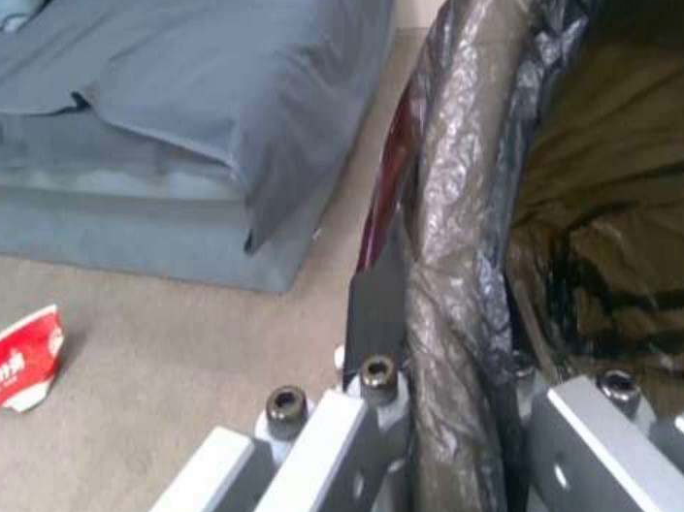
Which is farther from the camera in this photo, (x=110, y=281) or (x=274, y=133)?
(x=110, y=281)

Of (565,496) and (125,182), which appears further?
(125,182)

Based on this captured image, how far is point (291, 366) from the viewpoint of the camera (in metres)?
0.778

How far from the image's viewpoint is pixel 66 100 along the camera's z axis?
2.413ft

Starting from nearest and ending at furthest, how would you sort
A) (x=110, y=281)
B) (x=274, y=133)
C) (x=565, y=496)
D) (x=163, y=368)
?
(x=565, y=496) → (x=274, y=133) → (x=163, y=368) → (x=110, y=281)

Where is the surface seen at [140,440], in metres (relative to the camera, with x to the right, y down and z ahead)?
(-0.306, 0.211, 0.751)

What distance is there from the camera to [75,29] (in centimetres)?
92.4

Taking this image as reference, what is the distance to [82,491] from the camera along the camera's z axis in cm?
71.4

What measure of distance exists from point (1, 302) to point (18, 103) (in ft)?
1.302

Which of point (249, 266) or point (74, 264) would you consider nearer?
point (249, 266)

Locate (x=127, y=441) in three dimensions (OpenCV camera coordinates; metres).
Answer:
(-0.326, 0.213, 0.753)

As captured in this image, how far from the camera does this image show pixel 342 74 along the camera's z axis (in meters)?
0.874

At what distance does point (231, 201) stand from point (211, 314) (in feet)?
0.667

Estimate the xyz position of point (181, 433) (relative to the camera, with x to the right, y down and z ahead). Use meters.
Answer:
(-0.241, 0.202, 0.742)

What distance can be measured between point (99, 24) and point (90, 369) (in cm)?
47.7

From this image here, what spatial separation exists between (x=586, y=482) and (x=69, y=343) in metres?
0.991

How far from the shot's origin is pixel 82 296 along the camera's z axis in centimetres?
97.3

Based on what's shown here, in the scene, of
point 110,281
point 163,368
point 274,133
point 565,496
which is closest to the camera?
point 565,496

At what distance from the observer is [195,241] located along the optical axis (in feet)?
2.769

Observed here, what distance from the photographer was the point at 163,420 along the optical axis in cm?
76.4

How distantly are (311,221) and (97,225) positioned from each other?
1.300 ft

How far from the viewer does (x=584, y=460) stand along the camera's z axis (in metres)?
0.078

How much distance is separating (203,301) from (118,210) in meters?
0.186
